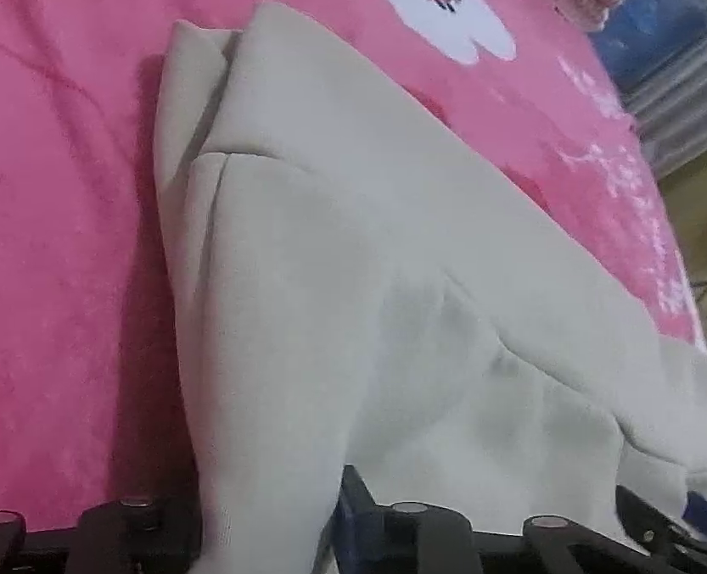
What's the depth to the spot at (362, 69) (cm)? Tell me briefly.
I'd estimate 23.7 centimetres.

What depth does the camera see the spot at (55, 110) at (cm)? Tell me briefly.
I'd estimate 17.5 centimetres.

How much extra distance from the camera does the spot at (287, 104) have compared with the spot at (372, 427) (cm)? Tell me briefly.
Roughly 3.0 centimetres farther from the camera.

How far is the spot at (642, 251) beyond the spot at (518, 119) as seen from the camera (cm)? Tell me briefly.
7.1 centimetres behind.

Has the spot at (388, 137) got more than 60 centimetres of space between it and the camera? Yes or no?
no

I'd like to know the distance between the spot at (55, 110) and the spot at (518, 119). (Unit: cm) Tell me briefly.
Somewhere around 36.4 centimetres.

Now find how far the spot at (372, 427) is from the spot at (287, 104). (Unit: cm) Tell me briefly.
About 10.4 centimetres apart.

